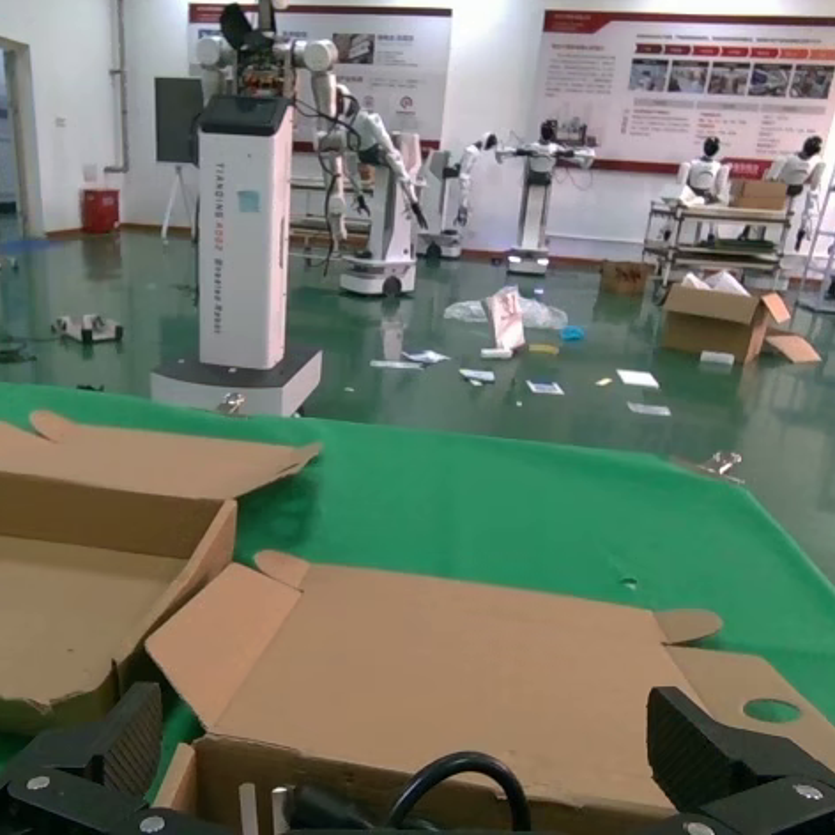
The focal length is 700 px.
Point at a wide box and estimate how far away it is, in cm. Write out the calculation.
Pixel: (706, 321)
Endpoints: (739, 362), (745, 296)
Span in pixels = √((745 − 739)² + (362 − 296)²) = 66 px
True span ≈ 39.9 cm
Depth = focal length × true span ÷ span in pixels = 700 × 39.9 ÷ 66 = 423.2 cm
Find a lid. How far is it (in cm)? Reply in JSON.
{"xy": [121, 459], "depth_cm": 64.2}
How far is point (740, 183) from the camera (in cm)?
580.6
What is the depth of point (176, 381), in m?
2.517
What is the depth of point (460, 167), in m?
6.397
